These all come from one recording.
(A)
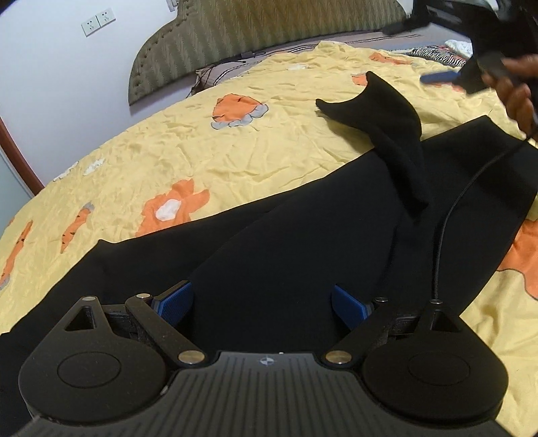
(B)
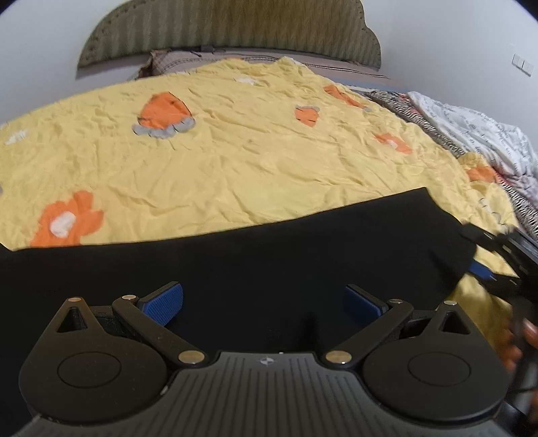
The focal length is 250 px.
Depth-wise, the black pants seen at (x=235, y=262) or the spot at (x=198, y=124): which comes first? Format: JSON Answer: {"estimate": "black pants seen at (x=235, y=262)"}
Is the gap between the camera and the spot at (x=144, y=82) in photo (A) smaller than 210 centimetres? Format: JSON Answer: {"estimate": true}
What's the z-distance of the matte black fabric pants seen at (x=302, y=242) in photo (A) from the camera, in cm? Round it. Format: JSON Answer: {"estimate_cm": 17}
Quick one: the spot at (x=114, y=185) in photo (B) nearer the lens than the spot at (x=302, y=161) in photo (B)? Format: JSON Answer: {"estimate": true}
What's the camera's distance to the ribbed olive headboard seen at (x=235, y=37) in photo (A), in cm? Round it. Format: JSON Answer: {"estimate_cm": 106}
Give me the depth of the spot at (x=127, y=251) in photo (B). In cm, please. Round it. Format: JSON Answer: {"estimate_cm": 18}
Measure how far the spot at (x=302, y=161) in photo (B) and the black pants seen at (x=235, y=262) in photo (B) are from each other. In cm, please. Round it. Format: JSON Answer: {"estimate_cm": 19}
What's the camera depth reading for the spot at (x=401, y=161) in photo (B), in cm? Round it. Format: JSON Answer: {"estimate_cm": 38}
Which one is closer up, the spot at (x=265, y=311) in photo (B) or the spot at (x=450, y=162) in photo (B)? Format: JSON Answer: {"estimate": "spot at (x=265, y=311) in photo (B)"}
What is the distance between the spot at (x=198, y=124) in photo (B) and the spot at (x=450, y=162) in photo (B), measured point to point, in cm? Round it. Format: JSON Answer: {"estimate_cm": 56}
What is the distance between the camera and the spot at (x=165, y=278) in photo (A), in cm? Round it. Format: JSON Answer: {"estimate_cm": 19}
